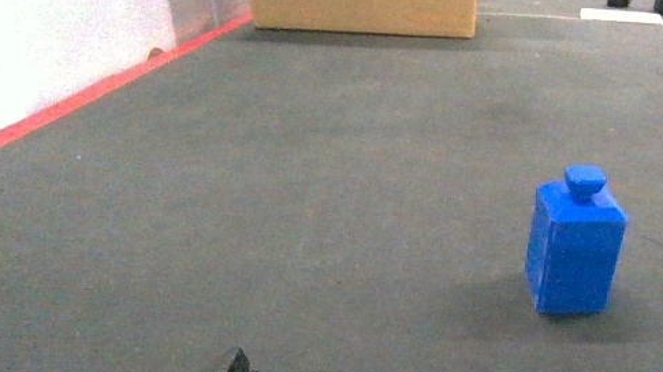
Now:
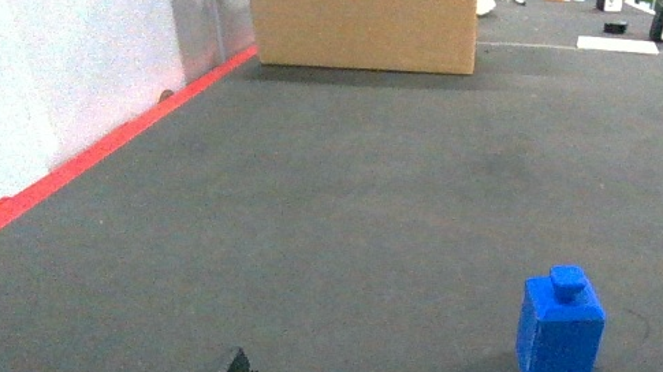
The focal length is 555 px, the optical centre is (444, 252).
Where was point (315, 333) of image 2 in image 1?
[305, 256]
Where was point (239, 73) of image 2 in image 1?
[233, 35]
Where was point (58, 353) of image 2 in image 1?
[22, 274]
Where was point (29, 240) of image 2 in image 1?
[0, 173]
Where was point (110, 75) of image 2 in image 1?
[94, 24]
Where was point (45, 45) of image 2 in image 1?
out of view
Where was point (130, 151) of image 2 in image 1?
[114, 98]
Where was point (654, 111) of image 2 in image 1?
[662, 69]
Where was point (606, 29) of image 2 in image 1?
[609, 2]
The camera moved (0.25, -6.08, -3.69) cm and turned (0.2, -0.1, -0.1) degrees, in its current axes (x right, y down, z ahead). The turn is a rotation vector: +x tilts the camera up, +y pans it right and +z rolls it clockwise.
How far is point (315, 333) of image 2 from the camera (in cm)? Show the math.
Same point in image 1: (305, 256)
Lens distortion: small
With the camera's turn undone = (305, 256) rotated by (-0.2, 0.1, 0.1) degrees = (306, 258)
Disparity in y = 258 − 333 = -75 px
Pixels from centre = 258 − 252 = 6 px
Depth = (focal length × move down − pixels from centre × move ahead) / disparity = (555 × (-6.08) − 6 × (-3.69)) / (-75) = (-3374.4 − (-22.14)) / (-75) = -3352.26 / (-75) = 44.7 cm
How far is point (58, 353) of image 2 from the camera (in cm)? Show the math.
Same point in image 1: (22, 274)
Lens distortion: small
With the camera's turn undone = (22, 274) rotated by (-0.2, 0.1, 0.1) degrees = (23, 275)
Disparity in y = 275 − 353 = -78 px
Pixels from centre = 275 − 252 = 23 px
Depth = (focal length × move down − pixels from centre × move ahead) / disparity = (555 × (-6.08) − 23 × (-3.69)) / (-78) = (-3374.4 − (-84.87)) / (-78) = -3289.53 / (-78) = 42.2 cm
